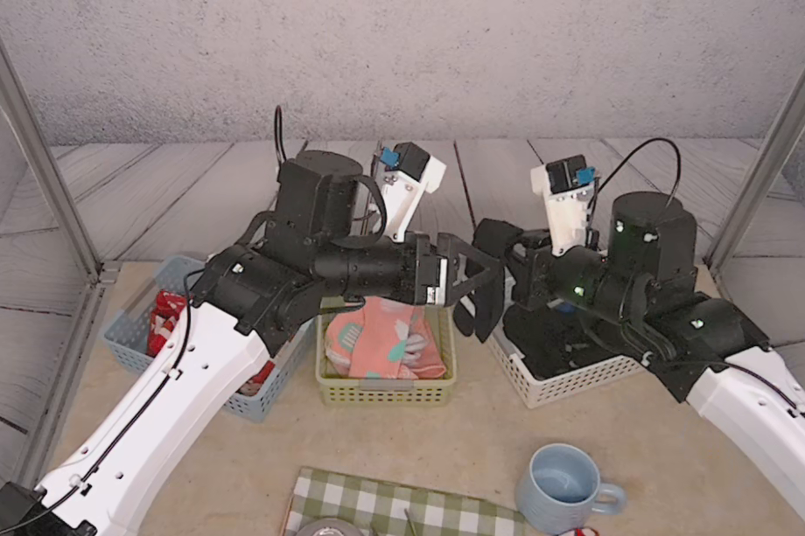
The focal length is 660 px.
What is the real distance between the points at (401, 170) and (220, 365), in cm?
24.8
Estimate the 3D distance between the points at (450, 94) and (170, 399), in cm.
73.1
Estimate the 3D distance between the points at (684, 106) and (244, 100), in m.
0.688
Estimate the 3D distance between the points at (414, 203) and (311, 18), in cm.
46.7
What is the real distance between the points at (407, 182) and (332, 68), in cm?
45.9
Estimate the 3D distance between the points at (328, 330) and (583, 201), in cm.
51.7
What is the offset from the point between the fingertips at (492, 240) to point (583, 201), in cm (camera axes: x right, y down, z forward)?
6.7, -2.6, -11.1
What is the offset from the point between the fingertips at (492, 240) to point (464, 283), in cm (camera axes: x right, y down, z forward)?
-5.1, 5.4, -13.4
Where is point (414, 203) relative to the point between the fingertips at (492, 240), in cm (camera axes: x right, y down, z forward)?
-9.7, -2.0, -13.7
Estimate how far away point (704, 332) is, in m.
0.536
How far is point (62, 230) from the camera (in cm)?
117.6
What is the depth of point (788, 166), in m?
1.067
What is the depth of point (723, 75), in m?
0.996
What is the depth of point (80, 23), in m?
0.932
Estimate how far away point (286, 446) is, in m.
0.999
